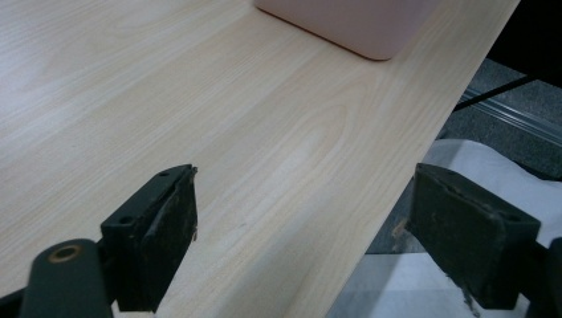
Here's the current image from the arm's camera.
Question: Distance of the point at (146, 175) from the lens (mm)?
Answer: Close to 166mm.

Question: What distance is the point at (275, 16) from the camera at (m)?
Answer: Estimated at 0.261m.

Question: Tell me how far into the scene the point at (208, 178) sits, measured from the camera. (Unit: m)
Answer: It's about 0.167m away.

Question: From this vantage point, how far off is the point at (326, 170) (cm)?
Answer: 17.4cm, roughly.

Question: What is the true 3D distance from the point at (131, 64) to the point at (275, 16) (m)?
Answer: About 0.130m, straight-line.

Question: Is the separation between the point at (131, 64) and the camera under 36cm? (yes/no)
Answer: Yes.

